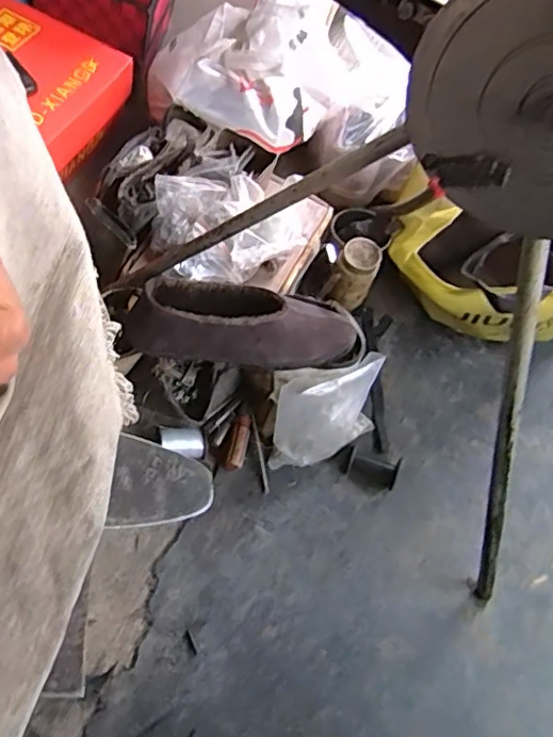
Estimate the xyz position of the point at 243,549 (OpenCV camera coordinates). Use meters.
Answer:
(-0.042, 0.182, 0.636)

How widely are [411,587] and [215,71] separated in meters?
0.615

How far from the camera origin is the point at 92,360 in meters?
0.289

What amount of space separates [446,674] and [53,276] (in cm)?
55.0

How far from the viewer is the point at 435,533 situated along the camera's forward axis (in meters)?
0.709

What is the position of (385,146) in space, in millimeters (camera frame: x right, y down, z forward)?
(69, -157, 453)

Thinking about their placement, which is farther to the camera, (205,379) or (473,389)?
(473,389)

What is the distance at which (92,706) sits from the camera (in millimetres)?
542

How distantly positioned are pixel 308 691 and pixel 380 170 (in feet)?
1.955

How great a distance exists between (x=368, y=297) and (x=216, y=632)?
429mm

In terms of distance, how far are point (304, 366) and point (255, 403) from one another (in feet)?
0.251

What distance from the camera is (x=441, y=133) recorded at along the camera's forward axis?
16.29 inches

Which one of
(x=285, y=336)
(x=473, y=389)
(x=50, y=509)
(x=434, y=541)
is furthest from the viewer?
(x=473, y=389)

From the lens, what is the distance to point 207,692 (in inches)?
22.40

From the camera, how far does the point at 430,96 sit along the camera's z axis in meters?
0.393

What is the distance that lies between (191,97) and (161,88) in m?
0.059

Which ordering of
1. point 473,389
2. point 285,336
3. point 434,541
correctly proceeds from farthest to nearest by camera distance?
point 473,389
point 434,541
point 285,336

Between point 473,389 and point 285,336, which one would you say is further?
point 473,389

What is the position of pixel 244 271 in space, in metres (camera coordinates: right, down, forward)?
(-0.042, -0.106, 0.664)

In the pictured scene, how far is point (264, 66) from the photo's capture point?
70.7 centimetres

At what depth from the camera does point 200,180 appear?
675 millimetres

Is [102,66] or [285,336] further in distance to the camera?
[102,66]

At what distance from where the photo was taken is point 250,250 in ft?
2.152
